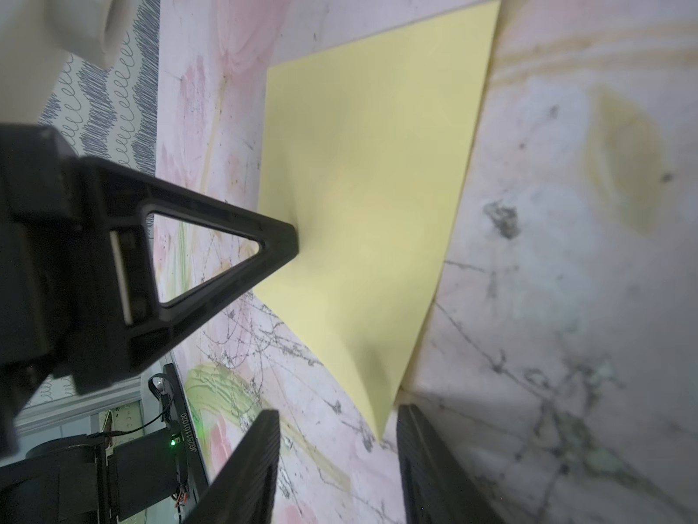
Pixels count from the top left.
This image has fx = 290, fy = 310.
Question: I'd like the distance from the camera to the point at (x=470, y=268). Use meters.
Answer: roughly 0.082 meters

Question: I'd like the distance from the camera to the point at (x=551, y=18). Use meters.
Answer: roughly 0.065 meters

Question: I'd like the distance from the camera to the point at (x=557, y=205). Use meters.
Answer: roughly 0.067 meters

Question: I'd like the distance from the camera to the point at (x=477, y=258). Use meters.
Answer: roughly 0.080 meters

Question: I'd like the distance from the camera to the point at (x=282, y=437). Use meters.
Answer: roughly 0.168 meters

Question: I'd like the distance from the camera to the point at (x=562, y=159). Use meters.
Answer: roughly 0.065 meters

